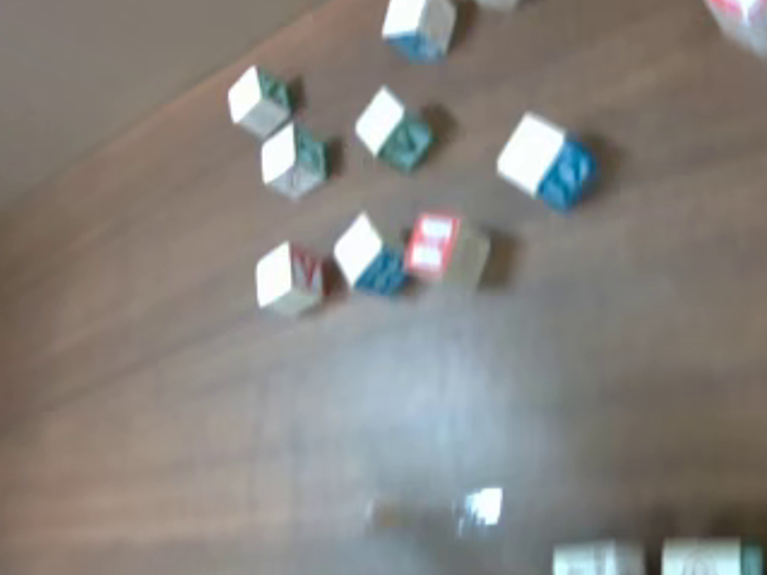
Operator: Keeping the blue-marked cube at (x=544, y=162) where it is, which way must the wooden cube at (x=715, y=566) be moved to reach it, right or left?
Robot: Left
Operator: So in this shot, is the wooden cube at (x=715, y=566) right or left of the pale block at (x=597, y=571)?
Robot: Right
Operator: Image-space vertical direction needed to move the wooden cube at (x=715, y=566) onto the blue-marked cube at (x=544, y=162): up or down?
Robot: Up
